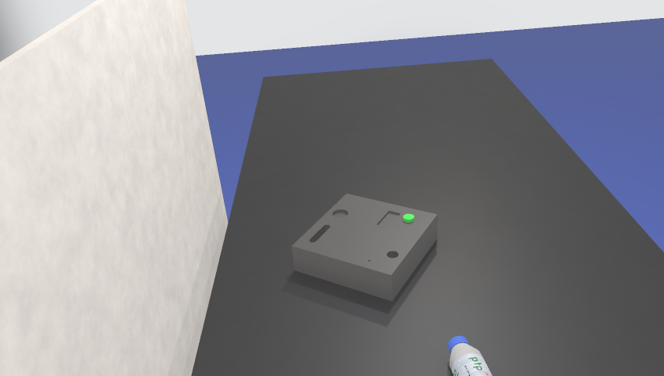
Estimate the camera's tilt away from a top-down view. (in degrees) approx. 60°
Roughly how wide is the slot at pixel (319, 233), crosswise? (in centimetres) approx. 1.3 cm
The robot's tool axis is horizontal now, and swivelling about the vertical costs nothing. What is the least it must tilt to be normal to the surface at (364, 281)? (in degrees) approx. 0°
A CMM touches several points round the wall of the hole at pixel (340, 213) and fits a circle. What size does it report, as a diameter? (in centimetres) approx. 3.1 cm
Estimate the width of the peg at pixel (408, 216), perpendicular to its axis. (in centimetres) approx. 2.1 cm
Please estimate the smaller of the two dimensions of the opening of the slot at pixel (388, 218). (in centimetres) approx. 2.5 cm
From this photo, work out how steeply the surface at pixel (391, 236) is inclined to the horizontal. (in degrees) approx. 0°
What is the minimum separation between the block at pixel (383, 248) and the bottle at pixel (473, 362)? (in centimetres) approx. 14.7 cm
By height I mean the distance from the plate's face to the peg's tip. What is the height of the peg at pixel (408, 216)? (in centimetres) approx. 0.6 cm
